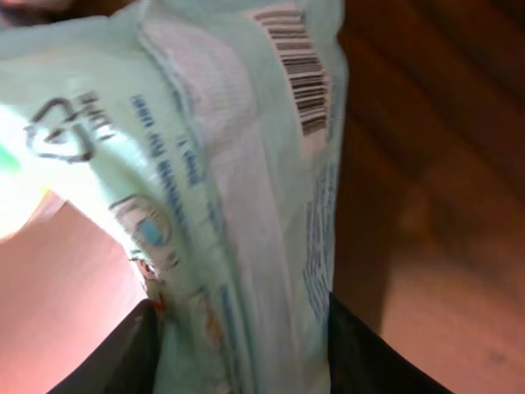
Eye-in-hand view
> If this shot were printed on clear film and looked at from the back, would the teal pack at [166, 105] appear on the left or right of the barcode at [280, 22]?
Right.
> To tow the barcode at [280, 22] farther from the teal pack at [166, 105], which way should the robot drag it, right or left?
Right.
